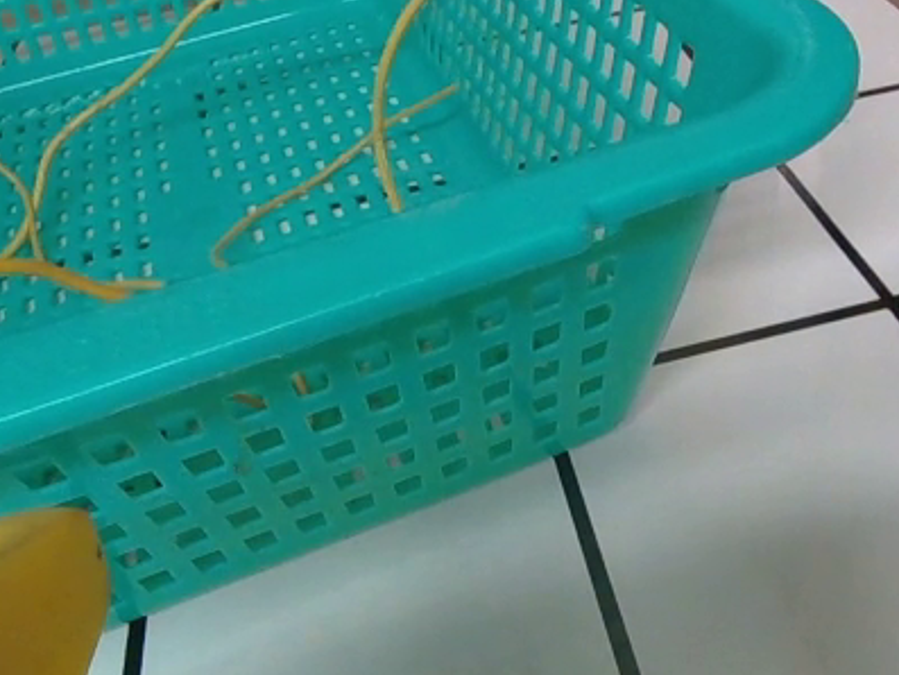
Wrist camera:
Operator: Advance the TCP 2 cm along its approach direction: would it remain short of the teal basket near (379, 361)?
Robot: Yes
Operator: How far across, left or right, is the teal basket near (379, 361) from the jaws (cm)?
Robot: left 3
